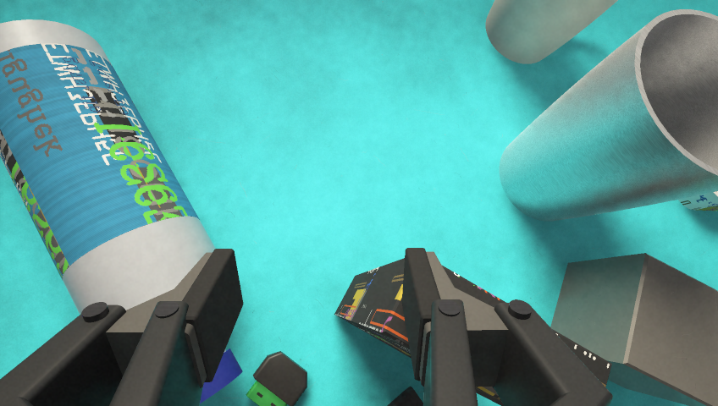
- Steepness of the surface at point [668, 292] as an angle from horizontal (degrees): 0 deg
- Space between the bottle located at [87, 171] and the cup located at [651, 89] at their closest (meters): 0.19m
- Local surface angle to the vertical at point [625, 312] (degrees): 0 deg
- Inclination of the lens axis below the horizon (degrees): 72 deg
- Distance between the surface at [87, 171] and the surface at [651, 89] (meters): 0.31m
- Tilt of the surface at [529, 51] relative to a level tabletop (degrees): 83 deg
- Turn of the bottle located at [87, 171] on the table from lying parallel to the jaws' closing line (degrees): 58 deg
